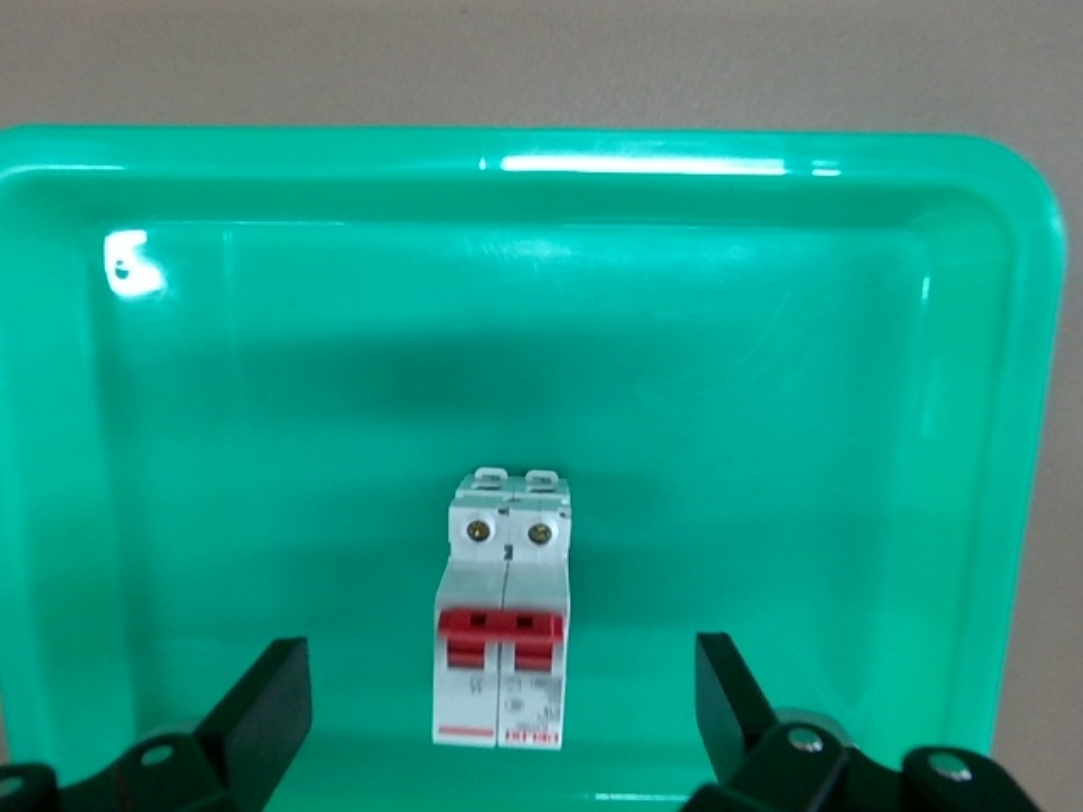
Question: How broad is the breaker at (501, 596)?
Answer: About 3.5 cm, judging by the image.

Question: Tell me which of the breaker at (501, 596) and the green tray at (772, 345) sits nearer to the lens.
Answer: The breaker is nearer the lens.

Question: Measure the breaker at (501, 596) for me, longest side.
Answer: Maybe 8.1 cm.

